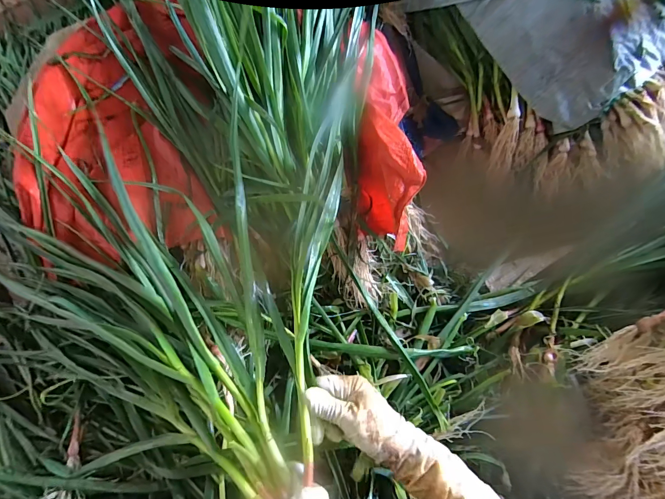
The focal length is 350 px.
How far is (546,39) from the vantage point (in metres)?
0.53

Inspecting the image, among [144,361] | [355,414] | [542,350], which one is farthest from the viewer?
[542,350]

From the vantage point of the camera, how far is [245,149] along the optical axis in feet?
1.58

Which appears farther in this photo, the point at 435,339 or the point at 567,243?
the point at 567,243

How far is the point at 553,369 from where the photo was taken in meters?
0.47

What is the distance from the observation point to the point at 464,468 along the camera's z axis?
0.34 meters

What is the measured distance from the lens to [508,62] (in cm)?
56.3

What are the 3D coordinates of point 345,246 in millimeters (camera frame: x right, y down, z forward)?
(18, -5, 487)

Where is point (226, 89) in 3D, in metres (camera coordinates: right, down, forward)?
(-0.135, -0.204, 0.444)

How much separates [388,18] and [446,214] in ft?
1.23

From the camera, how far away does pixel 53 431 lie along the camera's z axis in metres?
0.50

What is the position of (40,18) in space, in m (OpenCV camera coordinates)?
(-0.564, -0.447, 0.670)

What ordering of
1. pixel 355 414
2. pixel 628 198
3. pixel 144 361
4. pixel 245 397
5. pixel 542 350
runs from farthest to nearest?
pixel 628 198
pixel 542 350
pixel 144 361
pixel 245 397
pixel 355 414

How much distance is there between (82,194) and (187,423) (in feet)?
1.15

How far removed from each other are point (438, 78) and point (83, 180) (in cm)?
62.6

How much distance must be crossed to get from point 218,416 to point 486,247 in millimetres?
518

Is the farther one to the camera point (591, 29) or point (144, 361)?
point (591, 29)

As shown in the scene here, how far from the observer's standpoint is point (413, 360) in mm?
471

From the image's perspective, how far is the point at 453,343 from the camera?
1.649ft

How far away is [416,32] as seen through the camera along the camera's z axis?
670 mm

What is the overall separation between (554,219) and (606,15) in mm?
297

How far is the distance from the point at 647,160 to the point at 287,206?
1.784 ft

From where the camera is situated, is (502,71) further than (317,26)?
Yes
